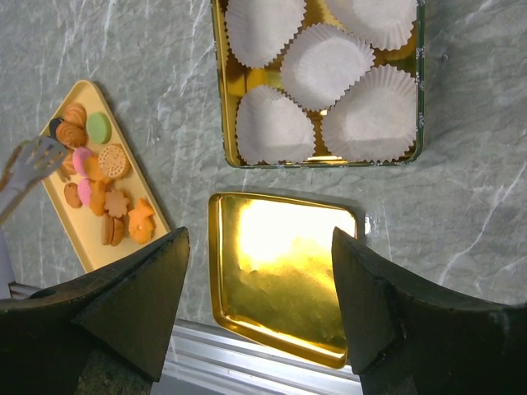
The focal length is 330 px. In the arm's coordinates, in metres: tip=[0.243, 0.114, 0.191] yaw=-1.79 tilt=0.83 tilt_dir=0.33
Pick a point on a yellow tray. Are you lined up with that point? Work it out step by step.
Yellow tray: pixel (273, 294)
Going straight down, the gripper lands at: (362, 183)
Offset right in the image: about -0.095 m
Offset up in the image: about -0.136 m
Image right, in the arm's axes = (cos(yaw), sin(yaw)) = (cos(-1.79), sin(-1.79)) = (-0.217, -0.976)
Image up, in the arm's axes = (-sin(yaw), cos(yaw)) = (0.976, -0.217)
Move = offset right * image right + offset up * image up = -0.095 * (-0.217, -0.976) + (-0.136) * (0.976, -0.217) = (-0.112, 0.122) m
New position = tip + move = (0.243, 0.114) + (-0.112, 0.122) = (0.131, 0.236) m
Length of the move = sqrt((-0.112)^2 + 0.122^2) = 0.166 m
Lined up (within 0.02 m)? 0.166 >= 0.02, so no
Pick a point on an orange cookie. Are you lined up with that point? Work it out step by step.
Orange cookie: pixel (114, 164)
Going straight down, the gripper lands at: (362, 183)
Offset right in the image: about -0.331 m
Offset up in the image: about 0.006 m
Image right, in the arm's axes = (cos(yaw), sin(yaw)) = (cos(-1.79), sin(-1.79)) = (-0.217, -0.976)
Image up, in the arm's axes = (-sin(yaw), cos(yaw)) = (0.976, -0.217)
Move = offset right * image right + offset up * image up = -0.331 * (-0.217, -0.976) + 0.006 * (0.976, -0.217) = (0.078, 0.322) m
New position = tip + move = (0.243, 0.114) + (0.078, 0.322) = (0.321, 0.436) m
Length of the move = sqrt(0.078^2 + 0.322^2) = 0.331 m
Lined up (within 0.02 m)? 0.331 >= 0.02, so no
